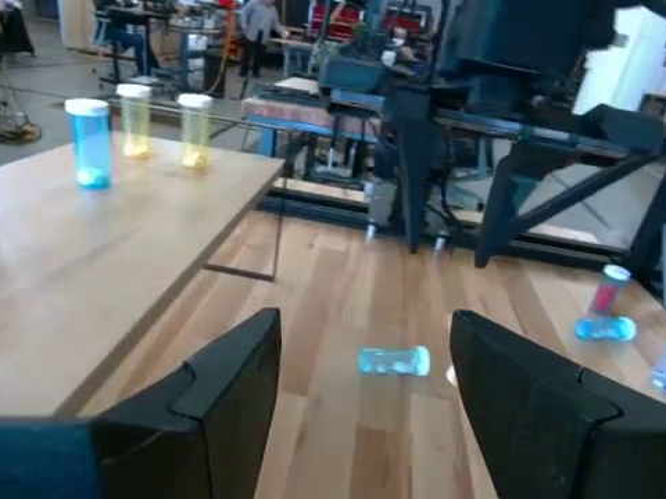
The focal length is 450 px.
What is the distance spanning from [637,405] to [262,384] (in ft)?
0.199

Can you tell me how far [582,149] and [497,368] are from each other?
0.211 metres

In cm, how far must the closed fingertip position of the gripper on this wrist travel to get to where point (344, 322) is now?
37.7

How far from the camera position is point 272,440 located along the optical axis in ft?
1.089

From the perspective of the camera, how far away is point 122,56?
5.102 meters

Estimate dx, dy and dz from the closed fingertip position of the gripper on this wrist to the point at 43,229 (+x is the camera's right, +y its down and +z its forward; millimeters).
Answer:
(-185, -32, 160)

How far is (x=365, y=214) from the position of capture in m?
0.740

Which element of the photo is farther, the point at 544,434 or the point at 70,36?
the point at 70,36

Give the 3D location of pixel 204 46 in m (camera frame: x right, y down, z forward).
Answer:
(-1.452, -2.297, 5.066)

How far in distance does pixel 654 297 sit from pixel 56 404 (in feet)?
2.431

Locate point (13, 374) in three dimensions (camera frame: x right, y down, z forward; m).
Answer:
(-0.120, 0.047, 0.166)

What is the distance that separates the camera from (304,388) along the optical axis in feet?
1.258

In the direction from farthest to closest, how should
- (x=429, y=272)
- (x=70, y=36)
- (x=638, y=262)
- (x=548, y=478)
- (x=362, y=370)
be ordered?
(x=70, y=36)
(x=638, y=262)
(x=429, y=272)
(x=362, y=370)
(x=548, y=478)

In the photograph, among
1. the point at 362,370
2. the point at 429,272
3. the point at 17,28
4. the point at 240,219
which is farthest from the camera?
the point at 17,28

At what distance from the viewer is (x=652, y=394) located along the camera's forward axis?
0.441 meters

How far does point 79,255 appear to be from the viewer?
0.250m

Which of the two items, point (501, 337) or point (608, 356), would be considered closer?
point (501, 337)

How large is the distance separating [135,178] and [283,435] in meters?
0.237

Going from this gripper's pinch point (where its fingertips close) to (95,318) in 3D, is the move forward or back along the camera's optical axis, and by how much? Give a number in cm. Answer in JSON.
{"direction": "forward", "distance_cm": 9.4}

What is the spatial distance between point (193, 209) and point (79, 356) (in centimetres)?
16.5

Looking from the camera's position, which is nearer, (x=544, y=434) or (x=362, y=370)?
(x=544, y=434)

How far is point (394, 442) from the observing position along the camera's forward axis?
0.345 metres

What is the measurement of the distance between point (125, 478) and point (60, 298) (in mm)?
207

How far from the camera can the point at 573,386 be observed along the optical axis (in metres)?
0.068

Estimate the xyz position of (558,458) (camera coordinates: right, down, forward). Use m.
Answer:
(0.033, 0.031, 0.066)

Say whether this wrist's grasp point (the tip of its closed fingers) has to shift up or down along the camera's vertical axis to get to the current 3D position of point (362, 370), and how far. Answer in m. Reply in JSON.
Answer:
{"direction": "down", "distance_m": 0.091}

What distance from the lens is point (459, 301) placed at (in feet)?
1.823
